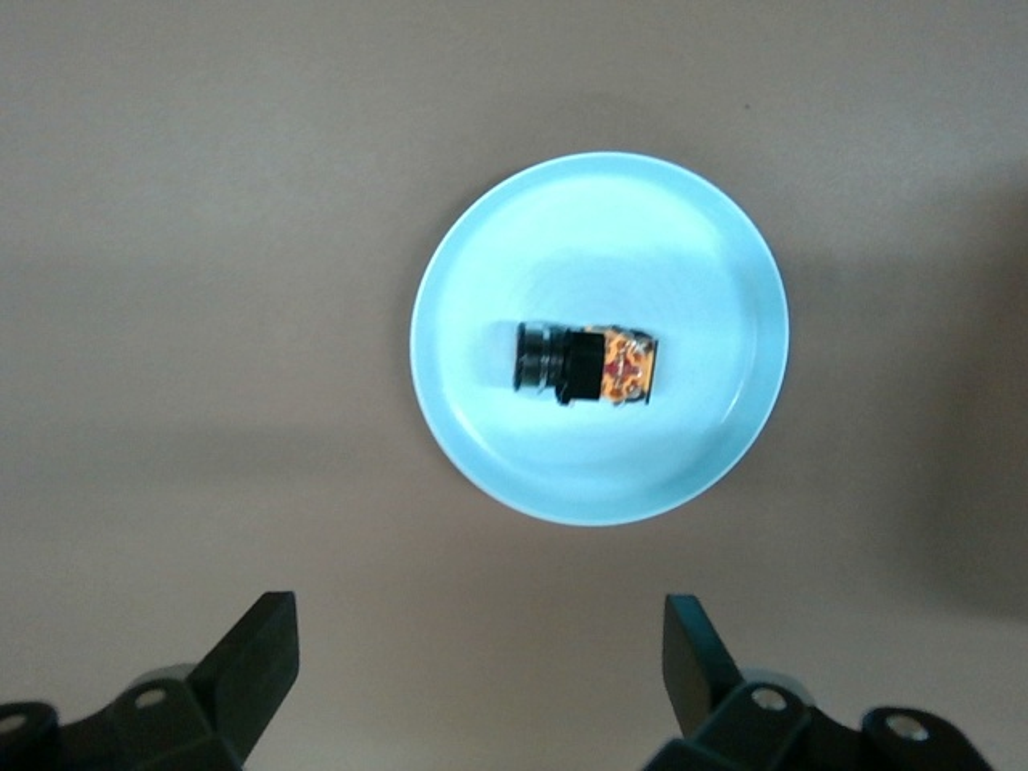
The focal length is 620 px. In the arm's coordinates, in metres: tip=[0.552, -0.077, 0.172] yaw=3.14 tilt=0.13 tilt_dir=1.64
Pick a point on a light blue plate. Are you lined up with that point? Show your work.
Light blue plate: pixel (482, 442)
Spot straight below the gripper: (496, 438)
Gap right in the picture ~ -0.008 m
Gap up in the picture ~ -0.002 m
Picture right, in the arm's axes = (cos(yaw), sin(yaw)) = (cos(3.14), sin(3.14)) = (-1.000, 0.002)
Picture up, in the arm's axes = (-sin(yaw), cos(yaw)) = (-0.002, -1.000)
Move = gap right * picture right + gap up * picture up = -0.008 * (-1.000, 0.002) + (-0.002) * (-0.002, -1.000) = (0.008, 0.002) m
New position = tip + move = (0.552, -0.077) + (0.008, 0.002) = (0.560, -0.075) m
Distance to move = sqrt(0.008**2 + 0.002**2) = 0.008 m
Lined up (within 0.02 m)? 0.008 < 0.02, so yes
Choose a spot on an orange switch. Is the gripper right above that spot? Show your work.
Orange switch: pixel (585, 367)
Spot straight below the gripper: (496, 438)
Gap right in the picture ~ 0.044 m
Gap up in the picture ~ 0.042 m
Picture right, in the arm's axes = (cos(yaw), sin(yaw)) = (cos(3.14), sin(3.14)) = (-1.000, 0.002)
Picture up, in the arm's axes = (-sin(yaw), cos(yaw)) = (-0.002, -1.000)
Move = gap right * picture right + gap up * picture up = 0.044 * (-1.000, 0.002) + 0.042 * (-0.002, -1.000) = (-0.044, -0.042) m
New position = tip + move = (0.552, -0.077) + (-0.044, -0.042) = (0.508, -0.119) m
Distance to move = sqrt((-0.044)**2 + (-0.042)**2) = 0.061 m
Lined up (within 0.02 m)? 0.061 >= 0.02, so no
